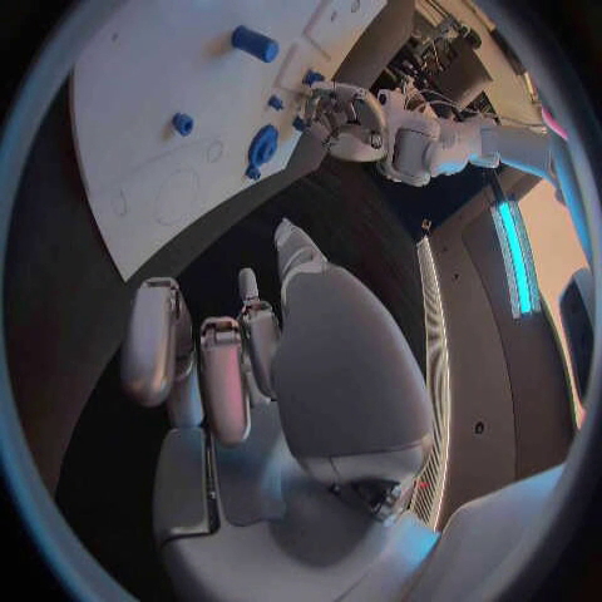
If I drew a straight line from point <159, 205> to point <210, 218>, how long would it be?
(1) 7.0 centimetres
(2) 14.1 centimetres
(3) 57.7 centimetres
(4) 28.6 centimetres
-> (2) 14.1 centimetres
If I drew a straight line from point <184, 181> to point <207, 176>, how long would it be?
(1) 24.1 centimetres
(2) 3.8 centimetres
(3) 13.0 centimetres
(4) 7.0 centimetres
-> (2) 3.8 centimetres
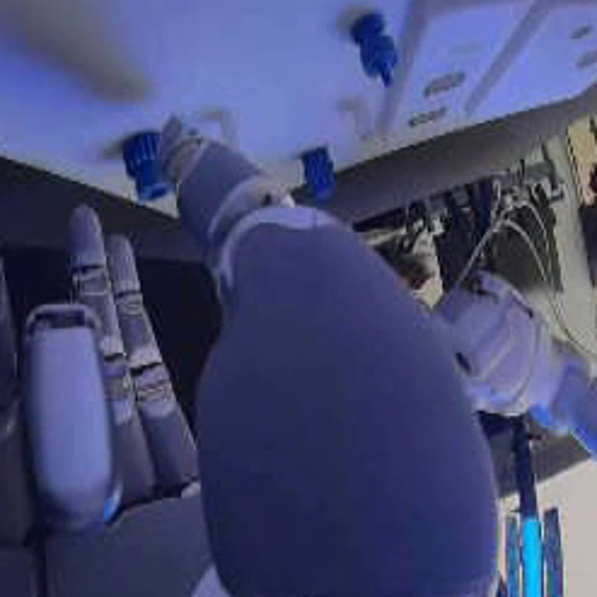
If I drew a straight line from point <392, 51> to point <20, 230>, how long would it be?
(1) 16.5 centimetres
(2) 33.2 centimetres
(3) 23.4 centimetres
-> (3) 23.4 centimetres
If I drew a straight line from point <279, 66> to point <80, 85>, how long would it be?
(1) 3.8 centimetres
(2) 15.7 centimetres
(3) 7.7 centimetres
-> (3) 7.7 centimetres
